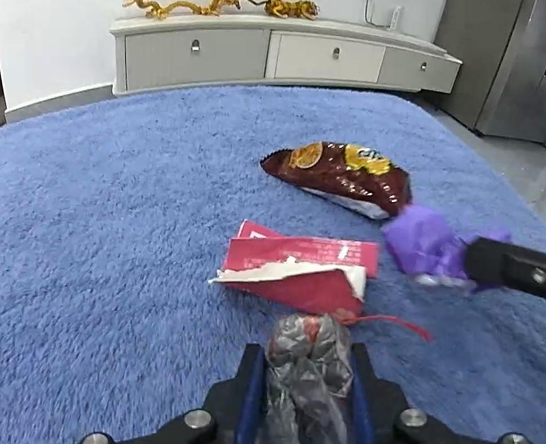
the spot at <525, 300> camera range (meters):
0.184
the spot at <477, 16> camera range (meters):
1.494
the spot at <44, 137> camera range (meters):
0.279
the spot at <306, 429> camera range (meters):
0.097
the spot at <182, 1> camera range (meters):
1.225
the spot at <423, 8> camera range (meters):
1.679
